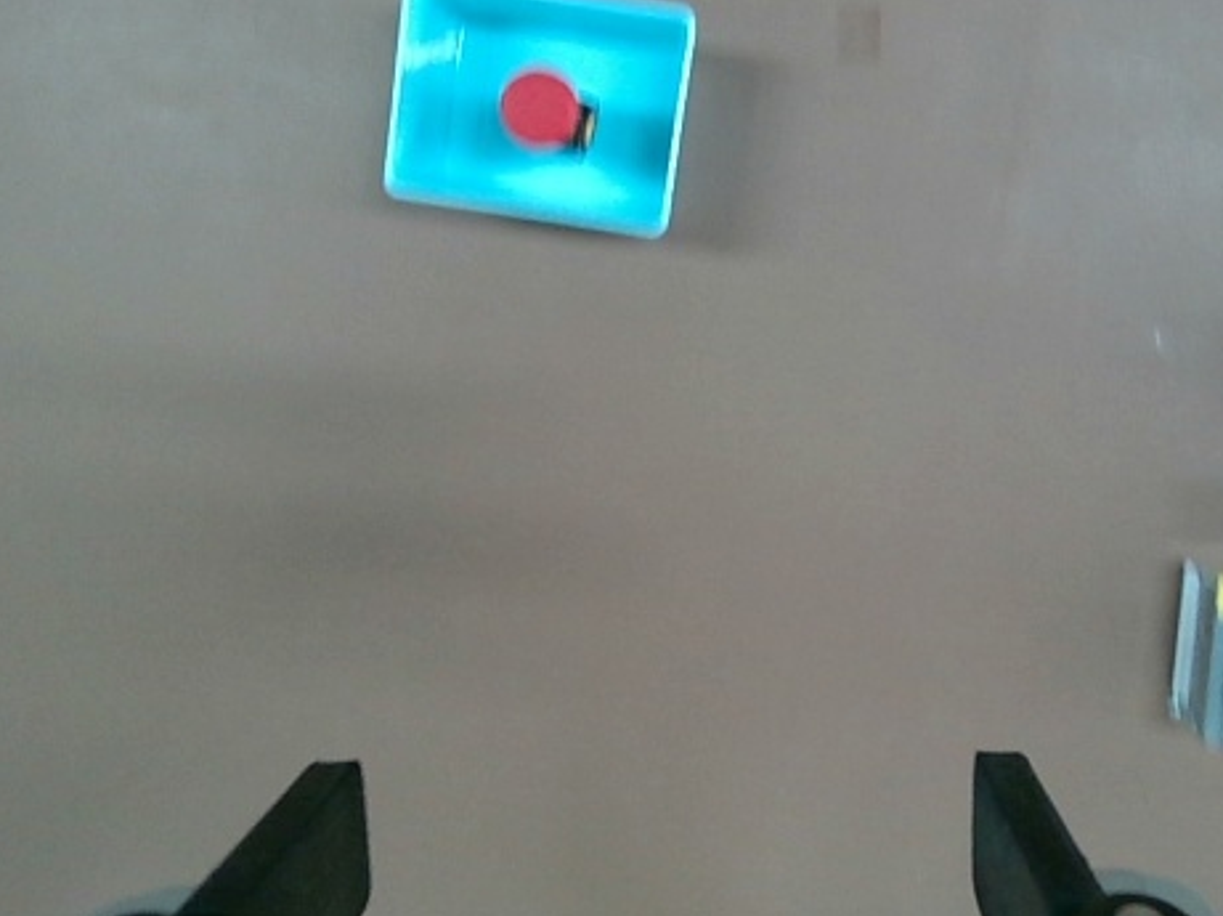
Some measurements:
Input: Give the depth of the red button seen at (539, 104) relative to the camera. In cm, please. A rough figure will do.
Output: 50 cm
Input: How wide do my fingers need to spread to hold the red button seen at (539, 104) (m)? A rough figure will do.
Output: 0.04 m
